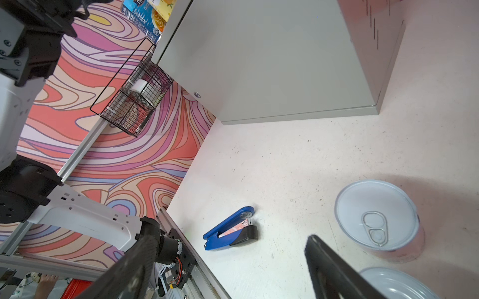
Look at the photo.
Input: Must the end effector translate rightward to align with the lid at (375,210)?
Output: Yes
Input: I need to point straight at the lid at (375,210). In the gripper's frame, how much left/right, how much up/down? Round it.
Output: Right: 7 inches; down: 2 inches
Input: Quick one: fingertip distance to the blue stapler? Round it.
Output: 11 inches
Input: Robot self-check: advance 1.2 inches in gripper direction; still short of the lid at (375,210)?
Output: Yes
